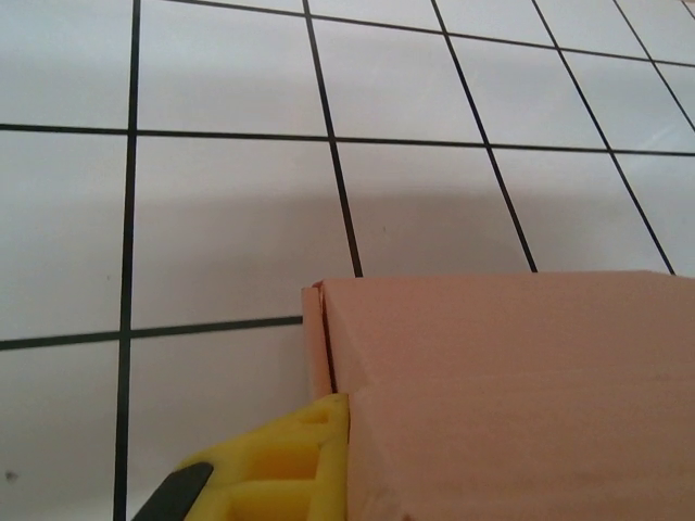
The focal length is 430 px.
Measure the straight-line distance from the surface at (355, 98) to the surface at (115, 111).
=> About 129 millimeters
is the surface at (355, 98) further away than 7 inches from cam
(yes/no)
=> Yes
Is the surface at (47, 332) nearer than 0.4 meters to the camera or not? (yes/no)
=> Yes
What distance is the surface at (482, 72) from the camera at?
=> About 295 millimeters
